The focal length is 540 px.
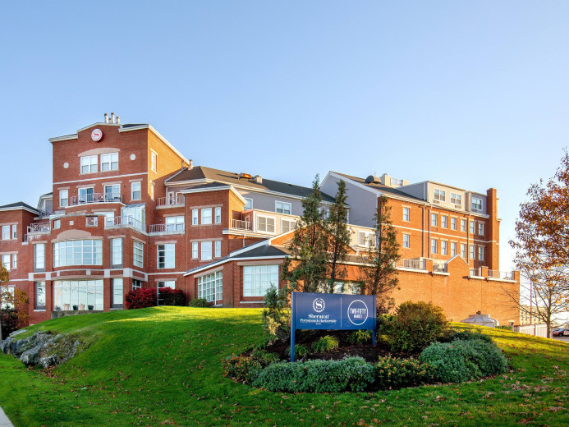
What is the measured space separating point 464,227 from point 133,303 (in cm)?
3970

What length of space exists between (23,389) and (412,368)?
42.7 feet

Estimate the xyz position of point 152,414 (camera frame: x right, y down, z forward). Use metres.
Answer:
(-3.44, 5.23, 14.12)

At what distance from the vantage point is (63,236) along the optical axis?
47.3 meters

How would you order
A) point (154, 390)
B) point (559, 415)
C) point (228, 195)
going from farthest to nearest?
point (228, 195) > point (154, 390) > point (559, 415)

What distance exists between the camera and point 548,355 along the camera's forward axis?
18251 millimetres

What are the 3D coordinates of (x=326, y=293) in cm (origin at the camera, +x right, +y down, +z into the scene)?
(137, 262, 1782)

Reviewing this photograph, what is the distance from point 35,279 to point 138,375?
35.4 meters

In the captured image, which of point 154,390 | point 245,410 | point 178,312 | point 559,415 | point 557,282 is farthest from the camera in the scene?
point 178,312

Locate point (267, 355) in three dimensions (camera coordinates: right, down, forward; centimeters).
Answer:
(-54, 444, 1693)

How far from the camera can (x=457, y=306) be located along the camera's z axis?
49.3m

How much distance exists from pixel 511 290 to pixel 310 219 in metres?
41.0

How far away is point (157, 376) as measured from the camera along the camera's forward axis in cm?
1839

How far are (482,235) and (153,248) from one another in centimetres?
3987

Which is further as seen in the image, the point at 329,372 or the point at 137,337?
the point at 137,337

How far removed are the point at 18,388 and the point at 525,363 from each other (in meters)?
16.5

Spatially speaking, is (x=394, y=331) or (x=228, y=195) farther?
(x=228, y=195)

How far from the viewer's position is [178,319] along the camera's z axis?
27.4 m

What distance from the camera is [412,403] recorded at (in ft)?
41.6

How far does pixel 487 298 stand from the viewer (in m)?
52.3

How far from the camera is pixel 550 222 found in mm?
22473

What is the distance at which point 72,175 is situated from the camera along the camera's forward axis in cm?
5554

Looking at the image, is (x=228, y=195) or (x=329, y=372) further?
(x=228, y=195)
